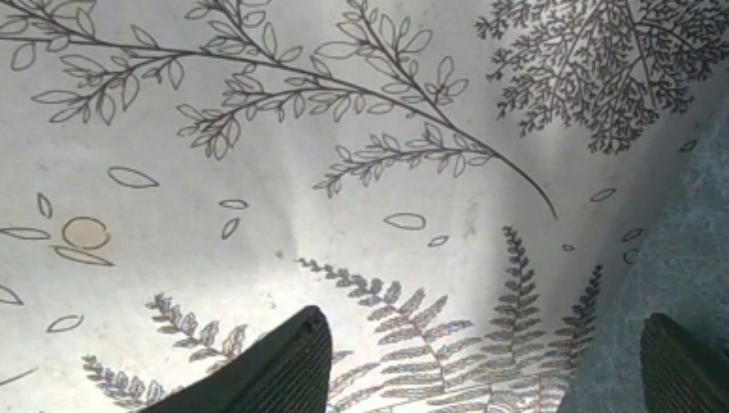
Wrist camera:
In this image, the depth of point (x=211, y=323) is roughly 6.7 in.
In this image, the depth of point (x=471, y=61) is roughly 5.8 in.
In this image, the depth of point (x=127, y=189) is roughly 5.9 in.
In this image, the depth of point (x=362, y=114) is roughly 5.9 in.
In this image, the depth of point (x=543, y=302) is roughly 7.3 in.
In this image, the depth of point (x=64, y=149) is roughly 5.7 in.
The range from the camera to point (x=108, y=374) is 6.8 in.
